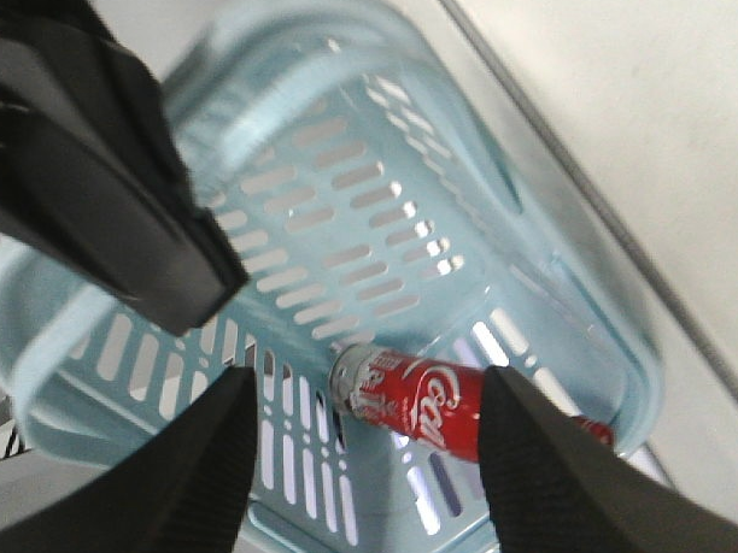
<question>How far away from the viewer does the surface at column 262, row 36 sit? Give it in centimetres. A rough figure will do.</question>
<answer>Maybe 17 centimetres.</answer>
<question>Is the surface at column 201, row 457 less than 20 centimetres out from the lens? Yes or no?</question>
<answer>Yes</answer>
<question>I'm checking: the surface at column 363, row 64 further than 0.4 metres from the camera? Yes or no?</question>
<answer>No</answer>
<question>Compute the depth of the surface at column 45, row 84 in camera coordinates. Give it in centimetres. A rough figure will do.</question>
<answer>Close to 13 centimetres.</answer>
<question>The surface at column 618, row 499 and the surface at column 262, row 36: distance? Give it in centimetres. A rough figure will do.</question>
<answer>The distance is about 15 centimetres.</answer>
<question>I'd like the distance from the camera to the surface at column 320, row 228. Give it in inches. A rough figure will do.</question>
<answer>It's roughly 15 inches from the lens.</answer>
